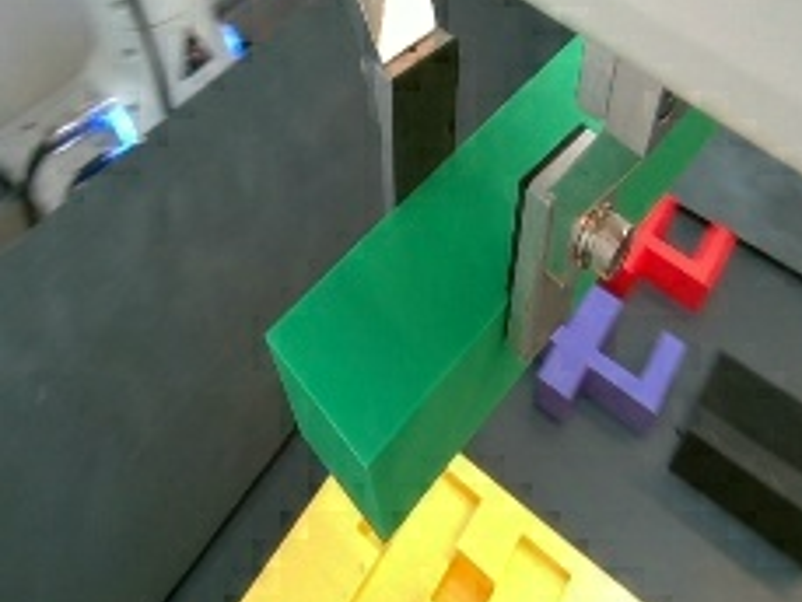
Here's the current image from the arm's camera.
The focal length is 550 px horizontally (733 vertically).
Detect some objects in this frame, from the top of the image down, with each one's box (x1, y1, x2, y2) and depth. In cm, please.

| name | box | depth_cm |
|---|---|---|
| red plastic block | [606, 196, 735, 312] | 52.2 |
| purple plastic block | [536, 287, 686, 430] | 47.4 |

